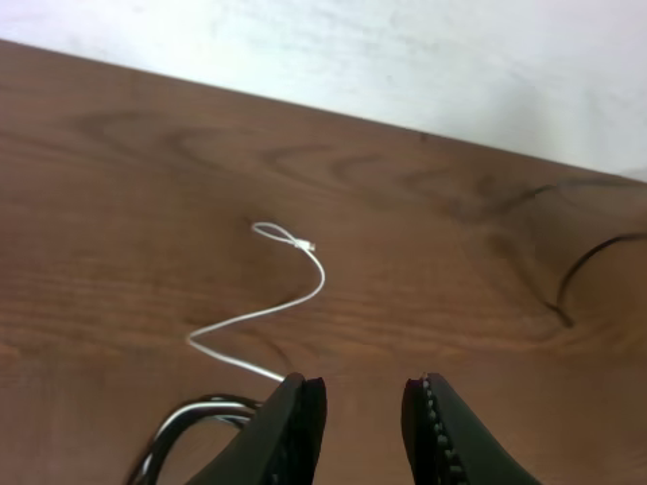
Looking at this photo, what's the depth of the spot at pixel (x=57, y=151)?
Estimated at 48.2 cm.
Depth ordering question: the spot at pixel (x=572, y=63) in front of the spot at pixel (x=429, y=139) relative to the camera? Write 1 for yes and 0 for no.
1
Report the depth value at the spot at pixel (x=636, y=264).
Estimated at 70.7 cm.
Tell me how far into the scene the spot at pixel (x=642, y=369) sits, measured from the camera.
It's roughly 59.8 cm from the lens.
